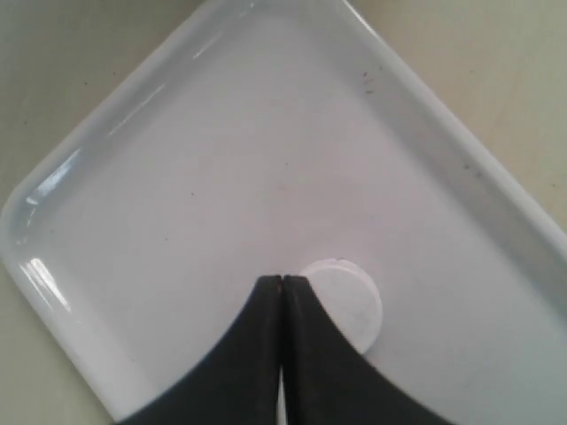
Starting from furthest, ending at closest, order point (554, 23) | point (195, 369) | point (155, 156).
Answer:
point (155, 156)
point (554, 23)
point (195, 369)

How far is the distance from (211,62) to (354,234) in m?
0.098

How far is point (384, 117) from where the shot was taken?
0.588 feet

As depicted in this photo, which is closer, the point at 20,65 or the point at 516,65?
the point at 516,65

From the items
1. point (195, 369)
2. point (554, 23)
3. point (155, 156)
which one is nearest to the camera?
point (195, 369)

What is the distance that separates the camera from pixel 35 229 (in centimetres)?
21.0

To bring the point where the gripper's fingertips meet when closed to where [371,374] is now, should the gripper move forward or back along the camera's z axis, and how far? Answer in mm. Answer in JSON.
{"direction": "back", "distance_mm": 46}

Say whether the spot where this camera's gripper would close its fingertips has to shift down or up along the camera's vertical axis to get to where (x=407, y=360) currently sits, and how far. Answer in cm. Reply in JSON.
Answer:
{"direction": "down", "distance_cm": 3.5}

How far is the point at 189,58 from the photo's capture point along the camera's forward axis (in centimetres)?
19.6

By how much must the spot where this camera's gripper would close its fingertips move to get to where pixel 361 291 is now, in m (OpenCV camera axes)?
(0.028, 0.006, 0.046)

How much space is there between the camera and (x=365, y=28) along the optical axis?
179 mm

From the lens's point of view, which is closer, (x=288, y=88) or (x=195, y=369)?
(x=195, y=369)

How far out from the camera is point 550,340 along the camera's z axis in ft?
0.548

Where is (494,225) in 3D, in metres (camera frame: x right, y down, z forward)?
(0.083, 0.013, 0.171)

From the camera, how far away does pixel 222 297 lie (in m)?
0.191

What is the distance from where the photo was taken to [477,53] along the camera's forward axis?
6.77 inches

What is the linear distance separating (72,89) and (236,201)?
0.326 ft

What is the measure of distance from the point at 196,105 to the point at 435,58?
103mm

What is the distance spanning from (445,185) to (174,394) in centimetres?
14.0

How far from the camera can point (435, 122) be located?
6.87 inches

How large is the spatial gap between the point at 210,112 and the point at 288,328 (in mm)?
124

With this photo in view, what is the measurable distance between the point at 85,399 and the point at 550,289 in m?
0.206

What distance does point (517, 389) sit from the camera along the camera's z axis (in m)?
0.169

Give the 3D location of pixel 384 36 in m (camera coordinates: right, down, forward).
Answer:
(0.042, -0.063, 0.178)

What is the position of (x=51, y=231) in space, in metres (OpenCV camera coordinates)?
(-0.110, 0.019, 0.211)

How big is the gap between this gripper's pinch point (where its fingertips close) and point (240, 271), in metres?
0.073

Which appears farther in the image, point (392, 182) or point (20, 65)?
point (20, 65)
